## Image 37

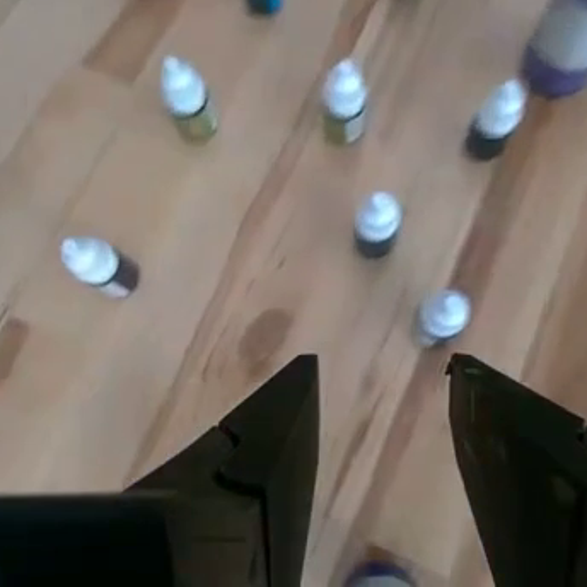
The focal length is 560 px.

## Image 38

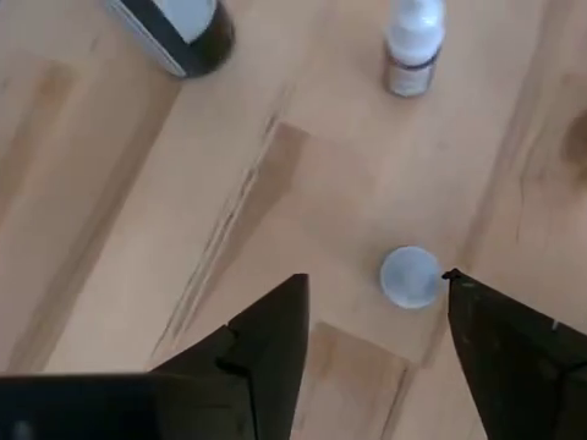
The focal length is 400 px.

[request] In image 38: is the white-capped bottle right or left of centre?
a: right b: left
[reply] a
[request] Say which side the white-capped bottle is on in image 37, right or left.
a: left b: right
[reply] a
